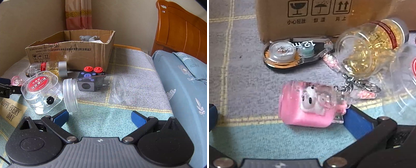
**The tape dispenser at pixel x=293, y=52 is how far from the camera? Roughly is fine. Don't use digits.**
eighteen centimetres

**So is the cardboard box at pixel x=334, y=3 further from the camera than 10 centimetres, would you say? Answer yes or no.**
yes

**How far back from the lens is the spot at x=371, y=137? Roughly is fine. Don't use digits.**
eight centimetres

